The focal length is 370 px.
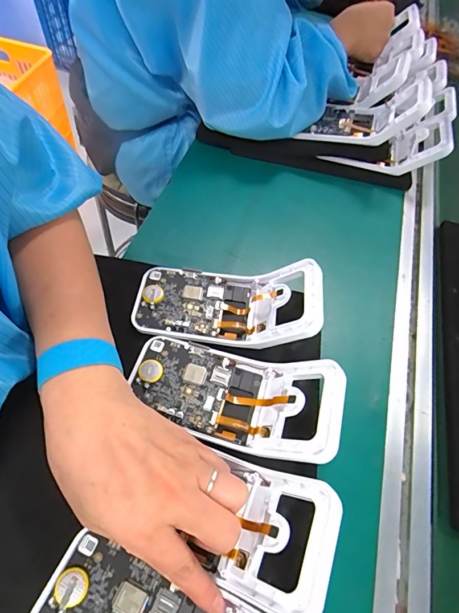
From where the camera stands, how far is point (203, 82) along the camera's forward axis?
45.5 centimetres

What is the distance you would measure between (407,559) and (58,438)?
0.274 metres

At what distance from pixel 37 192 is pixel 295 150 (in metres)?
0.349

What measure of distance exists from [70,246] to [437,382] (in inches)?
14.03

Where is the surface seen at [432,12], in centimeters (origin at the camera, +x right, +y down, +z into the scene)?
(45.5, -65.7, 83.2)

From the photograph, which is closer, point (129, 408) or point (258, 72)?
point (129, 408)

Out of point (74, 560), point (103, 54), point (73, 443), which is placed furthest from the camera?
point (103, 54)

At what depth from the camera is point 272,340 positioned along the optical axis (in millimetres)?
332

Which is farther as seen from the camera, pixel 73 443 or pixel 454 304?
pixel 454 304

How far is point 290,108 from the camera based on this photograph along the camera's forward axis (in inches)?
17.78

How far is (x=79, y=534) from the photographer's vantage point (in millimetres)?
254

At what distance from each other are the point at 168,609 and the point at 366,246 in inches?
15.69

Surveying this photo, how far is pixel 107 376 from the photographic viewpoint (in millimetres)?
249

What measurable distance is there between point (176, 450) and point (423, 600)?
0.699 feet

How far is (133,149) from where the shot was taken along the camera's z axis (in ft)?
2.101

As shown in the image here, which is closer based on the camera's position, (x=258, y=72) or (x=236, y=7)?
(x=236, y=7)

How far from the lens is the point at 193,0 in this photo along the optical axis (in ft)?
1.278

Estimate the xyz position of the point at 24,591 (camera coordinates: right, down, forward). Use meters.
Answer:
(-0.134, 0.186, 0.246)

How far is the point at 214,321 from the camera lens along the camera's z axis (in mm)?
352

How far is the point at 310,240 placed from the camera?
48.0 centimetres

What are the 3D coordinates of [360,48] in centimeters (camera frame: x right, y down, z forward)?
(19.9, -39.3, 56.7)

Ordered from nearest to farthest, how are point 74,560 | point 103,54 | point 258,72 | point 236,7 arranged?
point 74,560 < point 236,7 < point 258,72 < point 103,54

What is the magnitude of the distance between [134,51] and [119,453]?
0.489 m
